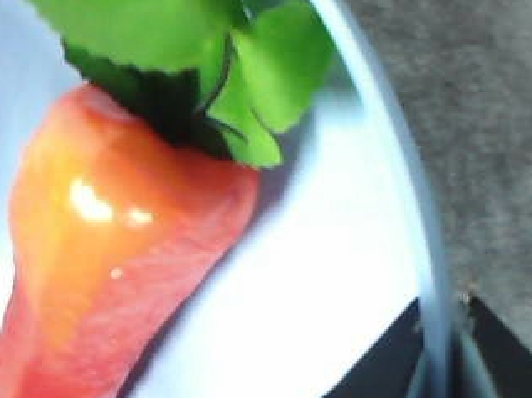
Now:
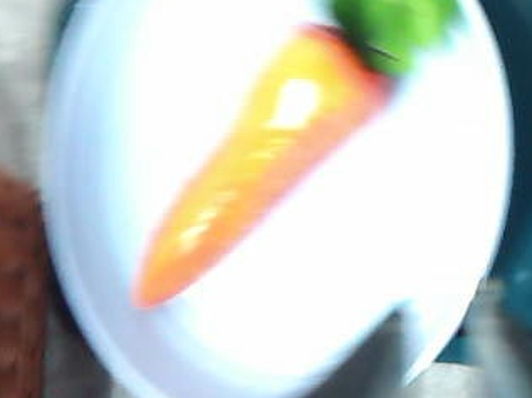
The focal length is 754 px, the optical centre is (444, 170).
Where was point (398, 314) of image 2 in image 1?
on the gripper
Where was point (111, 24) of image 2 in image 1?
out of view
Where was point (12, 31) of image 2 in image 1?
out of view
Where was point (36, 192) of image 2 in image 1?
out of view
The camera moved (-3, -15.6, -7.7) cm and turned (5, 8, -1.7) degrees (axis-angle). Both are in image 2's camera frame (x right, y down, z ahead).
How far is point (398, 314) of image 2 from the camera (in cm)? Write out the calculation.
Match in image 1: it moves with the camera, so can't triangulate
Estimated depth ≈ 12.7 cm
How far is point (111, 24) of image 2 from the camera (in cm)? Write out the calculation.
Match in image 1: out of view, so can't triangulate
Estimated depth ≈ 30.2 cm
